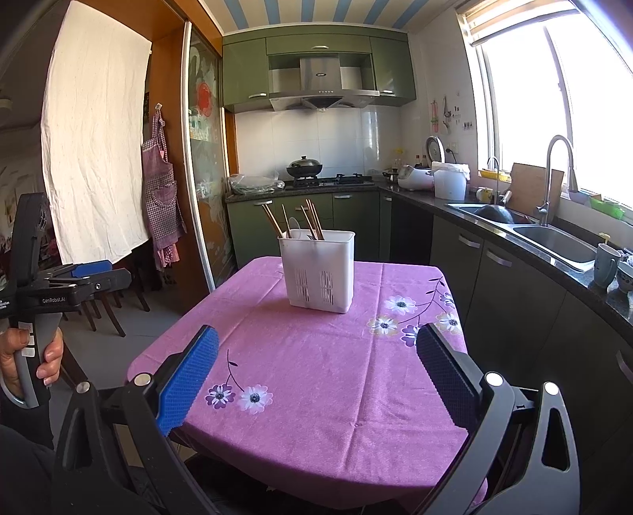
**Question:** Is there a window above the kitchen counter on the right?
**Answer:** Yes, there is

**Question:** I'd like the distance from the camera to the spot at 294,225. Use a full sentence.
**Answer:** Measured from the camera, the spot at 294,225 is 51 centimetres away.

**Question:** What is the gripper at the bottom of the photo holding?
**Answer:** Nothing

**Question:** Please give distance of the spot at 294,225 from the apron at 160,186. Use a full sentence.
**Answer:** The distance of the spot at 294,225 from the apron at 160,186 is about 120 centimetres.

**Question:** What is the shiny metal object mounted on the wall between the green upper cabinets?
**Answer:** It is a range hood.

